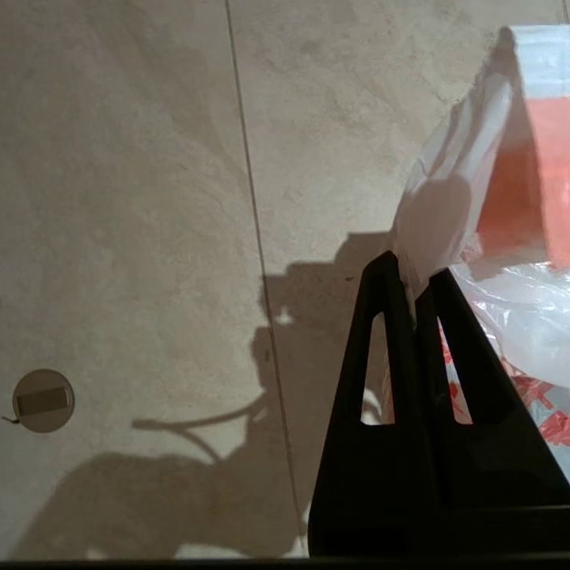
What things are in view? Black gripper, plastic packaging, tiled floor, round disc, shadow
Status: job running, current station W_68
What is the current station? The current station is W_68.
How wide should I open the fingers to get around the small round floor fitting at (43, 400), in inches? 2.3
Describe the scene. A black two-fingered gripper reaches over a beige tiled floor, with thin white plastic held at its tips. Crinkled plastic with white, orange-red and clear parts fills the right side. A shadow falls across the tiles, and a small round disc sits at the left.
